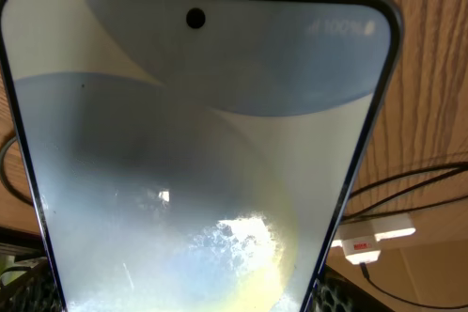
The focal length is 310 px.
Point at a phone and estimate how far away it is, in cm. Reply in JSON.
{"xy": [194, 103], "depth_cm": 6.5}
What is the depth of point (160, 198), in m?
0.07
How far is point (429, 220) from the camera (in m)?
0.52
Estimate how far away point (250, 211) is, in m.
0.08
